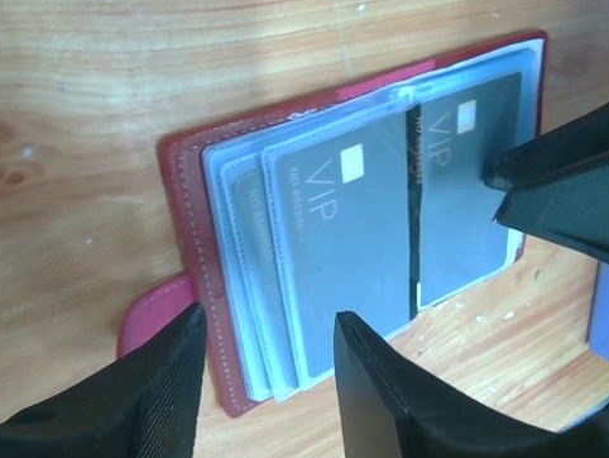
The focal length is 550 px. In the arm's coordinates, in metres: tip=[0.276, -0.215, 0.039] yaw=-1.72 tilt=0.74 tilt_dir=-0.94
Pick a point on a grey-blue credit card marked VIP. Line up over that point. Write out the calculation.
Grey-blue credit card marked VIP: pixel (336, 177)
Spot straight below the gripper: (228, 283)
Gap right in the image ≈ 0.037 m
Gap up in the image ≈ 0.029 m
Image right, in the arm's axes = (cos(yaw), sin(yaw)) = (cos(-1.72), sin(-1.72)) = (-0.149, -0.989)
Image up, in the arm's axes = (-sin(yaw), cos(yaw)) = (0.989, -0.149)
Move = gap right × image right + gap up × image up = 0.037 × (-0.149, -0.989) + 0.029 × (0.989, -0.149) = (0.023, -0.041) m
Target = tip + move = (0.276, -0.215) + (0.023, -0.041) = (0.299, -0.256) m
Length of the move = √(0.023² + (-0.041)²) = 0.047 m
Lined up already (within 0.02 m)? 0.047 ≥ 0.02, so no
